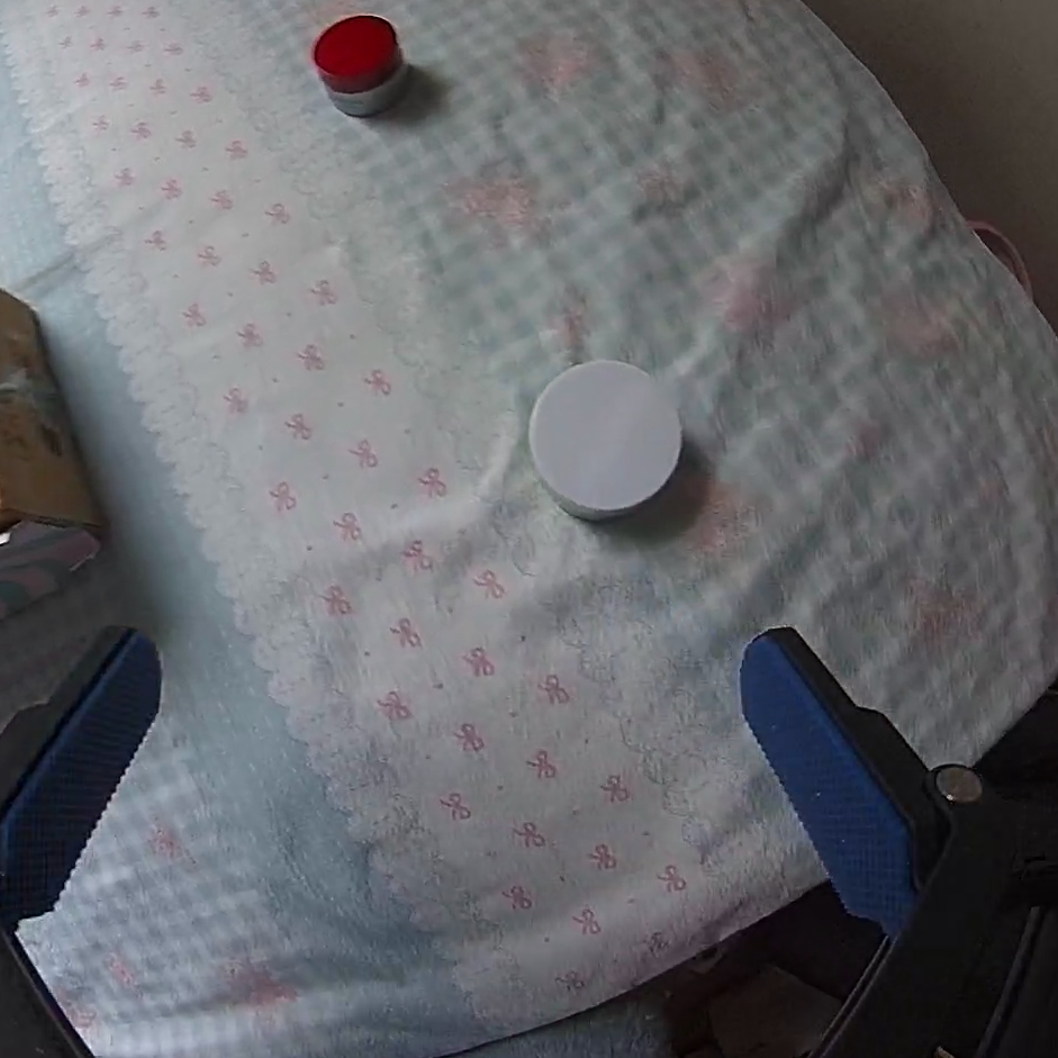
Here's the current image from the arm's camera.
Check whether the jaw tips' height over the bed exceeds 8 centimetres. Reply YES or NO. YES.
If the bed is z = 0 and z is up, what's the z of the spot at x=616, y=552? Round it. 0 centimetres.
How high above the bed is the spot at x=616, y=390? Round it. 4 centimetres.
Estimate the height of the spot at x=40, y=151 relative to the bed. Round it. 2 centimetres.
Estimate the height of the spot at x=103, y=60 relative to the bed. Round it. 2 centimetres.
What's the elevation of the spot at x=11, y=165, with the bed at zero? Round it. 2 centimetres.
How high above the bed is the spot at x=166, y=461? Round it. 0 centimetres.
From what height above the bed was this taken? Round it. 34 centimetres.
